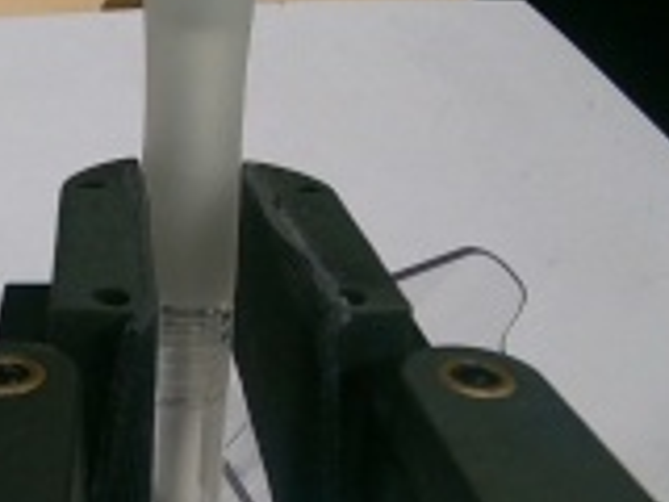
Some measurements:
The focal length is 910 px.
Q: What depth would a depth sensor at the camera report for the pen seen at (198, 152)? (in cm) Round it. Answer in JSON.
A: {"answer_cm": 10}
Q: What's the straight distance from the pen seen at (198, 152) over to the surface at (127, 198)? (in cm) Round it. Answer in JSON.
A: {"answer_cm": 1}
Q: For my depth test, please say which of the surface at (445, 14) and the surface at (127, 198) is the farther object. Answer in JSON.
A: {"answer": "surface at (445, 14)"}
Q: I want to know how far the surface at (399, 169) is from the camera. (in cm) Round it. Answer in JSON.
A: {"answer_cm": 39}
